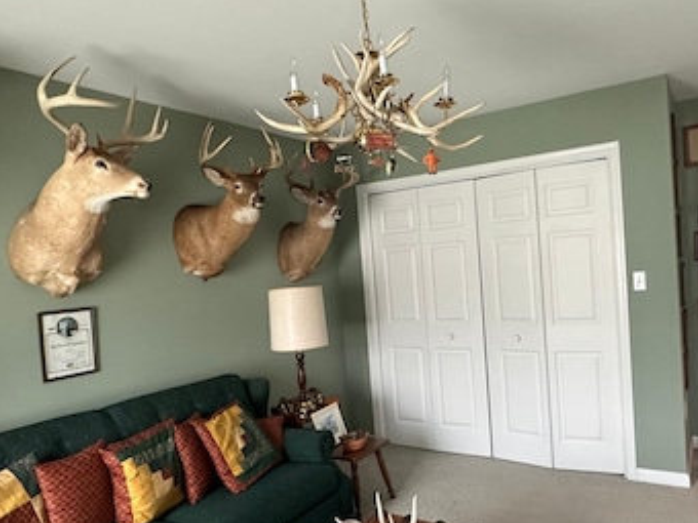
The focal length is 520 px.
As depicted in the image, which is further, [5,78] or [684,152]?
[684,152]

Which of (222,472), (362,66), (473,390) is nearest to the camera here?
(362,66)

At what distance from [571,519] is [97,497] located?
92.5 inches

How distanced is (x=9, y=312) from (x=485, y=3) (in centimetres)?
251

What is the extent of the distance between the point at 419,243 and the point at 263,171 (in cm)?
149

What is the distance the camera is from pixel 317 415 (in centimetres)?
320

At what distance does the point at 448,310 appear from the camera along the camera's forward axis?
3940 mm

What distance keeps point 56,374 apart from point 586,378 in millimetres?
3088

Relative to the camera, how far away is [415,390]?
4.14 metres

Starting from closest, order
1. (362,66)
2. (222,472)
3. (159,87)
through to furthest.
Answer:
(362,66) < (222,472) < (159,87)

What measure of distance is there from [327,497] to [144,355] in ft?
4.20

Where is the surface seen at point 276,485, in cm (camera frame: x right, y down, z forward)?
(-33, 109, 253)

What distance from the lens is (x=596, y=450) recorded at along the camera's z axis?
3.29 meters

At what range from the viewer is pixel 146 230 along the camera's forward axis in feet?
10.2

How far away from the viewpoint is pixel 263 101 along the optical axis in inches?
131

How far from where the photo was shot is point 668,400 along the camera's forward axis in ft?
9.78

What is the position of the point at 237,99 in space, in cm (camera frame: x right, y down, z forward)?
(-63, -95, 325)

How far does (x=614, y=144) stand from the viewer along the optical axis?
3137mm

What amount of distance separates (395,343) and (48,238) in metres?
2.56

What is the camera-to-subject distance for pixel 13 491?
2.07m

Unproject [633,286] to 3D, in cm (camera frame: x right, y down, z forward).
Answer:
(182, 16, 311)

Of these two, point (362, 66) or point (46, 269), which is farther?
point (46, 269)
